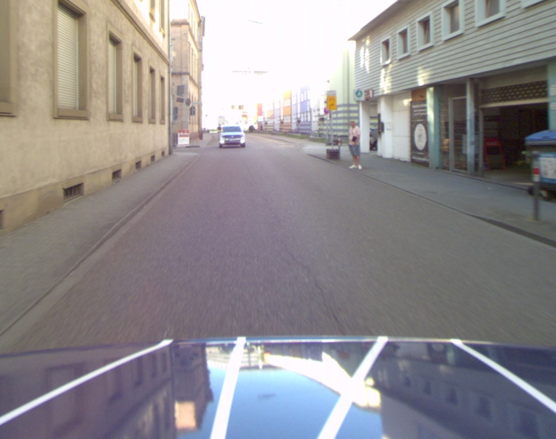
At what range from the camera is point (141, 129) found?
45.0 ft

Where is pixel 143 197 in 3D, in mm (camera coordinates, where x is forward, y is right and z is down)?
(9362, -3075, -520)

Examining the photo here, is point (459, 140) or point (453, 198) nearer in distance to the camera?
point (453, 198)

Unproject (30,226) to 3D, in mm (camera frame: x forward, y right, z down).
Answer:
(6363, -3868, 95)

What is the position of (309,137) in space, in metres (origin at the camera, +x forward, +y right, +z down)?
(42.01, 3.14, -8.42)

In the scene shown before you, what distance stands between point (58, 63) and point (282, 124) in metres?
68.4

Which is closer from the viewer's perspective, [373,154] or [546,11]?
[546,11]

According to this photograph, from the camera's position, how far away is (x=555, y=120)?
9560mm

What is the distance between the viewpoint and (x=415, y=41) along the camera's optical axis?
15.1m

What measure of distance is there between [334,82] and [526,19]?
100 ft

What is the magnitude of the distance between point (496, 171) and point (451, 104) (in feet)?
9.57

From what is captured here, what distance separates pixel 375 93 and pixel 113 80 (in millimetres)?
13173

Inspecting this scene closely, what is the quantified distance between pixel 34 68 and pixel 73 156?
2.14m

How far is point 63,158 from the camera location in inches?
287

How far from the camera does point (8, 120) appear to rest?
5.42 m

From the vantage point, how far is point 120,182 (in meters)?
11.2

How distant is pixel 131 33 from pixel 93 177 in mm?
5518

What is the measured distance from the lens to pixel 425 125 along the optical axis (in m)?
15.8

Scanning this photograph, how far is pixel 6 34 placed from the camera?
16.8 ft

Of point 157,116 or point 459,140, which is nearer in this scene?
point 459,140

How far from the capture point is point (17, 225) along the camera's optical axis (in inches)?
235

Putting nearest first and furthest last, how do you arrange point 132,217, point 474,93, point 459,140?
point 132,217
point 459,140
point 474,93

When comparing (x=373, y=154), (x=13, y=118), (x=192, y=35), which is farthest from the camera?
(x=192, y=35)
